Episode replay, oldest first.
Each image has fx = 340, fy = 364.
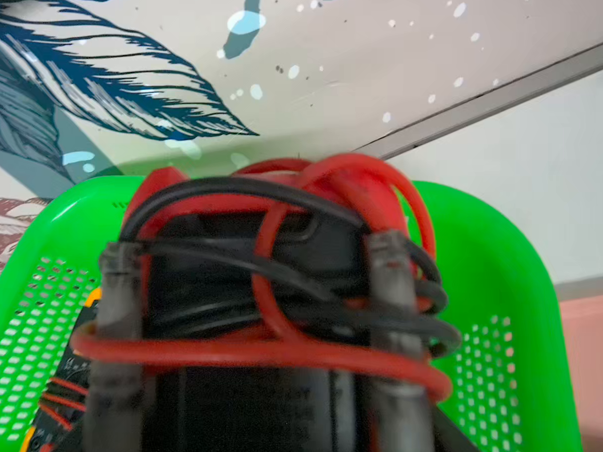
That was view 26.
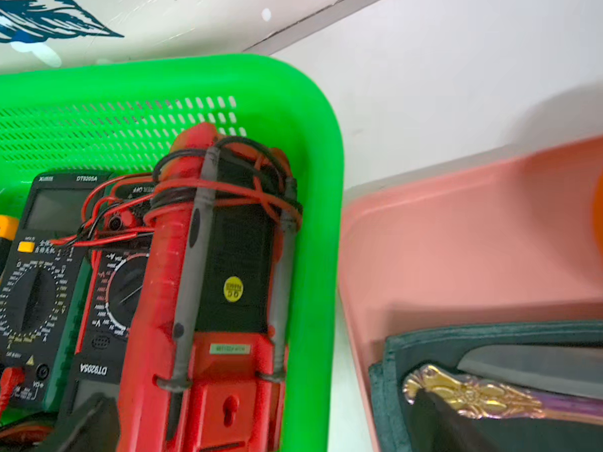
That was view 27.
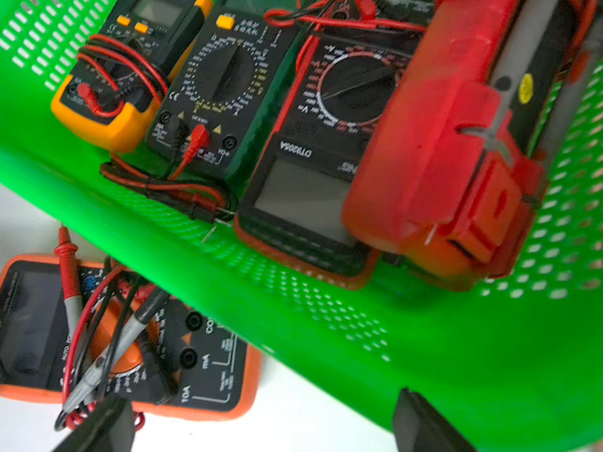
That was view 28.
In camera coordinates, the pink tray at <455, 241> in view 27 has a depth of 23.4 centimetres.
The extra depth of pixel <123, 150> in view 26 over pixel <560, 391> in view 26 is 13.8 centimetres.
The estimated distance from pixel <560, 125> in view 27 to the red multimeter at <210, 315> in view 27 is 26.1 centimetres.
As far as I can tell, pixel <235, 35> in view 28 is 24.0 centimetres from the camera.
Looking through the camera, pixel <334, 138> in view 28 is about 20.3 centimetres away.
